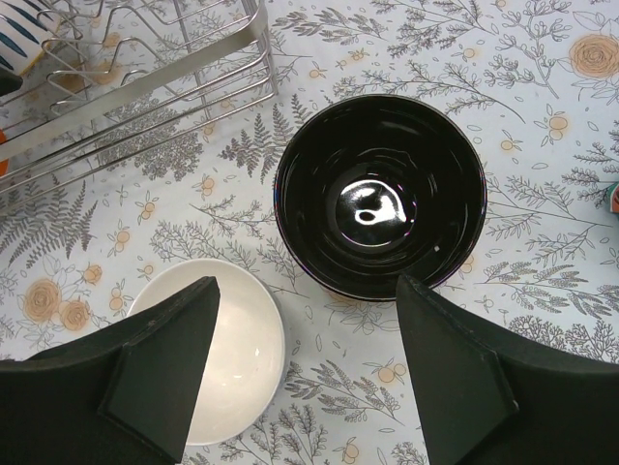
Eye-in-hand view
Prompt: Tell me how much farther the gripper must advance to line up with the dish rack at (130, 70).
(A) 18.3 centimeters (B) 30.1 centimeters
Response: (B) 30.1 centimeters

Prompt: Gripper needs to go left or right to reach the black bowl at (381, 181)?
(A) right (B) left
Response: (A) right

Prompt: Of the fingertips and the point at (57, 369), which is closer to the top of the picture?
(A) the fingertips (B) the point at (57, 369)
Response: (A) the fingertips

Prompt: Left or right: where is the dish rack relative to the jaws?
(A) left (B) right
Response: (A) left

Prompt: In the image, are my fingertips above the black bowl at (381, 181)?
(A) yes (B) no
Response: (B) no

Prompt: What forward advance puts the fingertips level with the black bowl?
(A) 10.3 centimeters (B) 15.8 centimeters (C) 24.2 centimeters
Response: (A) 10.3 centimeters

